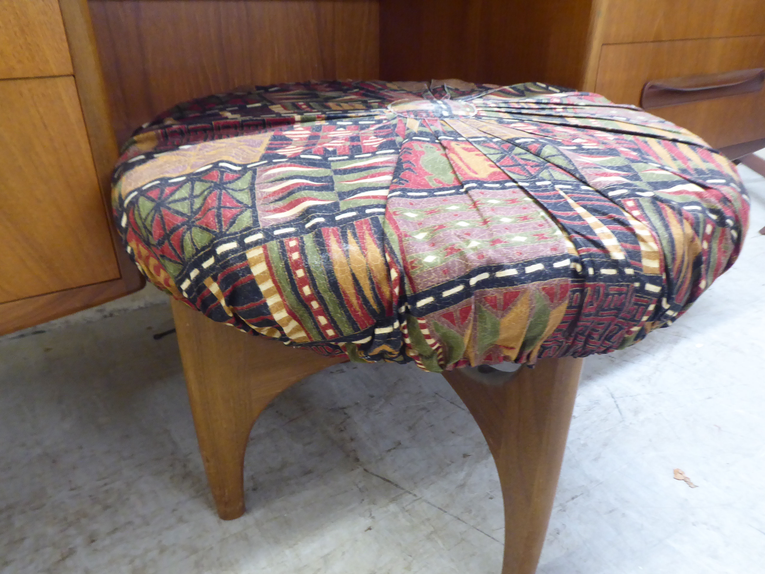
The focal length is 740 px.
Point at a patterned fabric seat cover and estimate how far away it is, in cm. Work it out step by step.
Location: (427, 219)
Edge pixels: (117, 206), (743, 232)
Apparent size = √((743 − 117)² + (232 − 206)²) = 627 px
Real size ≈ 49.2 cm
Distance = focal length × real size / apparent size = 740 × 49.2 / 627 = 58.1 cm
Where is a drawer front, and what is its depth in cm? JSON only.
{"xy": [706, 61], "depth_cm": 102.5}
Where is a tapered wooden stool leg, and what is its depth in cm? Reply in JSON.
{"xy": [525, 453], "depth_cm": 69.4}
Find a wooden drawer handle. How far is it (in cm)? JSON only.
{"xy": [701, 87], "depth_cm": 102.7}
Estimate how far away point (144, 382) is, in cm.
107.6
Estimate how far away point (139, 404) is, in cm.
103.0
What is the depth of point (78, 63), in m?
0.659
